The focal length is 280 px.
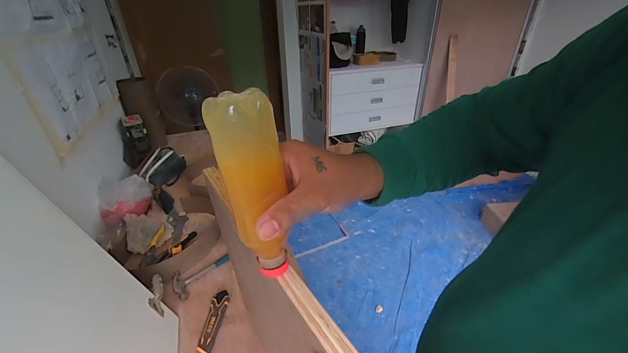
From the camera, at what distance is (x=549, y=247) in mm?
191

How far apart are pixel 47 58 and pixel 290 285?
3.596 feet

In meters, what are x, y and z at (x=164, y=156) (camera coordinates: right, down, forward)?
(-0.729, -0.099, 1.362)

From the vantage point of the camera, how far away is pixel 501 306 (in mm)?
221

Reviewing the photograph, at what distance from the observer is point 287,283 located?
0.271 metres

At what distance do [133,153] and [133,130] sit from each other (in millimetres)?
121

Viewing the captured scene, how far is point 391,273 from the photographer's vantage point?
1619mm

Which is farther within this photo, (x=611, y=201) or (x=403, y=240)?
(x=403, y=240)

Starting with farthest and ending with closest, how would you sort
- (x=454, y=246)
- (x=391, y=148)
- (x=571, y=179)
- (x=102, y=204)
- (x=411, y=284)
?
(x=454, y=246) > (x=411, y=284) > (x=102, y=204) > (x=391, y=148) > (x=571, y=179)

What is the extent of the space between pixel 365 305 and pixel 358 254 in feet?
0.992

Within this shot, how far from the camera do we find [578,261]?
172mm

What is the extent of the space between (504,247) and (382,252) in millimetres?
1496

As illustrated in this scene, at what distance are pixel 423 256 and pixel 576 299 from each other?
162.5cm

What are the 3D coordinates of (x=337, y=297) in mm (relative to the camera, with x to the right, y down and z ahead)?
(124, 634, 1461)

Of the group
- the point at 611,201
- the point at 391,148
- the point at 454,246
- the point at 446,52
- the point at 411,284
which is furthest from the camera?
the point at 446,52

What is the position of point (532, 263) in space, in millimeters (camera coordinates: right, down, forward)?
(159, 63, 202)

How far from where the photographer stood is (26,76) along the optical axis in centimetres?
73.7

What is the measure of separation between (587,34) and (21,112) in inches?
43.94

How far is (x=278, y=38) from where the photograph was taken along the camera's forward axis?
2009 millimetres

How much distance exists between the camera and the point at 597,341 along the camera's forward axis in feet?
0.531

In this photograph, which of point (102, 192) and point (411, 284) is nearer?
point (102, 192)

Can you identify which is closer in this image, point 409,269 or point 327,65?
point 409,269

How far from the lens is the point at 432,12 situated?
1842 millimetres
